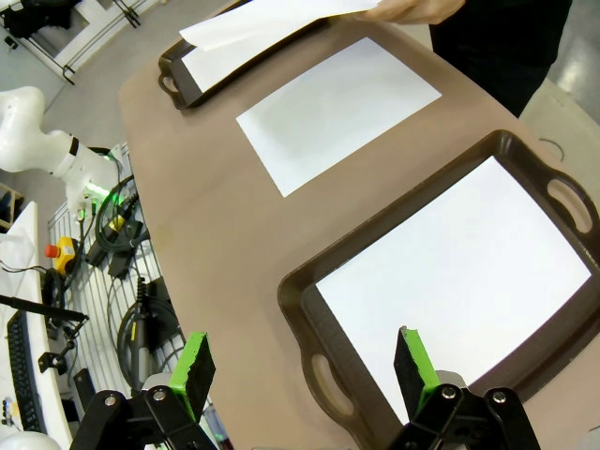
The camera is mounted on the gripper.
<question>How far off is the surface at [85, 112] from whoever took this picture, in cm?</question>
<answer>276.7 centimetres.</answer>
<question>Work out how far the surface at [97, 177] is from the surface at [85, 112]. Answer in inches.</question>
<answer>108.8 inches.</answer>
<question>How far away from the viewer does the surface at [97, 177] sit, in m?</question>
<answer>0.801 metres.</answer>
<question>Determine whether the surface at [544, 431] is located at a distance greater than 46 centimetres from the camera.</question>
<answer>No.</answer>
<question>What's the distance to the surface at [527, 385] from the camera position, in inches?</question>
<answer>11.6 inches.</answer>
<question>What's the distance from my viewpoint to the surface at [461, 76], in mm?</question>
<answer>473 millimetres.</answer>
